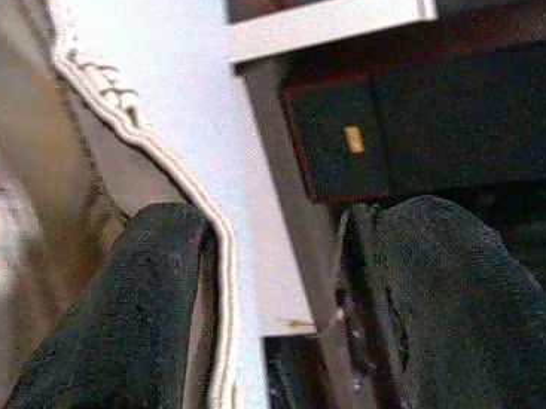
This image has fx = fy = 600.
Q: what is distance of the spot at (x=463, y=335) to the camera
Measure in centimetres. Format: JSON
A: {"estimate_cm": 7.2}
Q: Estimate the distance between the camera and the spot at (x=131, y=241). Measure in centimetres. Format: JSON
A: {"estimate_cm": 8.3}
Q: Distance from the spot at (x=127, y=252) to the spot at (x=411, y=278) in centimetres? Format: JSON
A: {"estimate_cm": 4.0}
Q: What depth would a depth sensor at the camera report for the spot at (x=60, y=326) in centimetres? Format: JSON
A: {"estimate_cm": 6.8}
